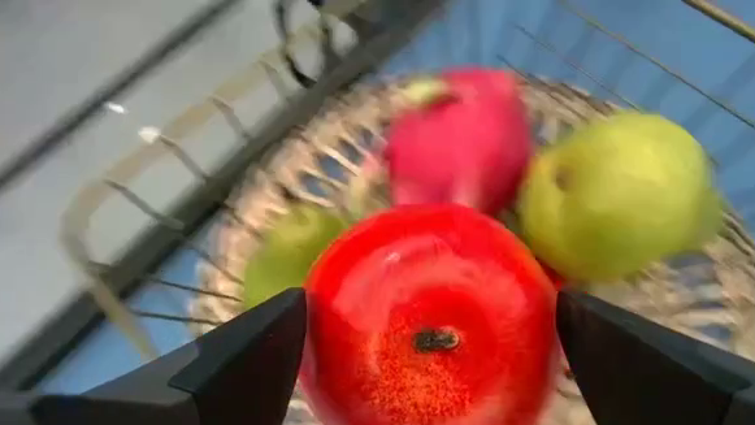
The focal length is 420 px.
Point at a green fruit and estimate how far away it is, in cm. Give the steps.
Position in the image: (619, 199)
Edge pixels: (587, 125), (644, 266)
Size in the image = sqrt((644 - 587)^2 + (266 - 125)^2) = 152 px
True size ≈ 6.3 cm
Distance = focal length * true size / size in the image = 420 * 6.3 / 152 = 17.4 cm
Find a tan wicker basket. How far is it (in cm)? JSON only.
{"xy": [706, 293], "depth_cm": 26.7}
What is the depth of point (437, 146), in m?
0.213
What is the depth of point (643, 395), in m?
0.075
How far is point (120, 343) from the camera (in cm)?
26.8
